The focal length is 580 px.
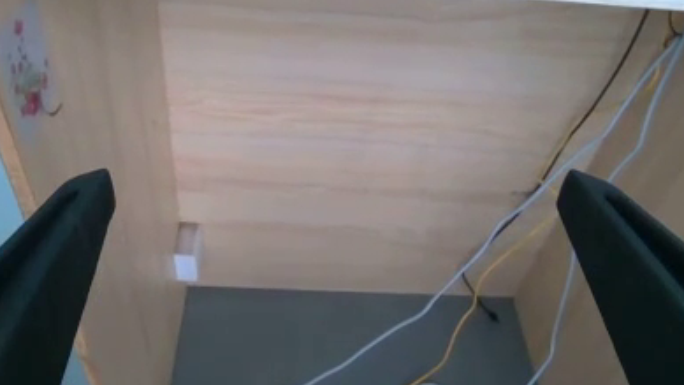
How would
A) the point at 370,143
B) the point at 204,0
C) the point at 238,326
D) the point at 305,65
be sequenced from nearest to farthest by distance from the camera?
the point at 204,0 → the point at 305,65 → the point at 370,143 → the point at 238,326

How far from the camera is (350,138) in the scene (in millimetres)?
1008

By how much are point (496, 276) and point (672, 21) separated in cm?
60.8

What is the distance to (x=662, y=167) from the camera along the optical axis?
914mm

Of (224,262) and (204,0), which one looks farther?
(224,262)

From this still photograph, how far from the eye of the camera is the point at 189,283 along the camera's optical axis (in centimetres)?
124.7

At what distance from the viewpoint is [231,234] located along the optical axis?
1156 millimetres

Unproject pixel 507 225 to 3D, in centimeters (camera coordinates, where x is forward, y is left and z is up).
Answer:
(117.9, -32.1, -6.6)

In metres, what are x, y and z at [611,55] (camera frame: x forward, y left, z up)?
(0.931, -0.405, 0.206)

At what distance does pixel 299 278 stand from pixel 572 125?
609 mm

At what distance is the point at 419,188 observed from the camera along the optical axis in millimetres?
1102

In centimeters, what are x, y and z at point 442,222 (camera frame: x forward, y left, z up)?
(116.9, -19.5, -5.9)

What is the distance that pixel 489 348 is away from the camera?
1.253 meters

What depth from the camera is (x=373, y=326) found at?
125.3 cm

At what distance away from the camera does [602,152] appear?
1.048 m

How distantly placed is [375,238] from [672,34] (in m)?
0.594

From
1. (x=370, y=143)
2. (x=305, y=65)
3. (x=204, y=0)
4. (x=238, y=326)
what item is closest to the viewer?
(x=204, y=0)

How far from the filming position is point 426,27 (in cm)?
87.7

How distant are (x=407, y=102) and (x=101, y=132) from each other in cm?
53.0

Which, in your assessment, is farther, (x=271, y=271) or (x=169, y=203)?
(x=271, y=271)

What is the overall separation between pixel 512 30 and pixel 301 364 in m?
0.724

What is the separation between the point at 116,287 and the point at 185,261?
0.421 metres

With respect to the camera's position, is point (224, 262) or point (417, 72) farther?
point (224, 262)
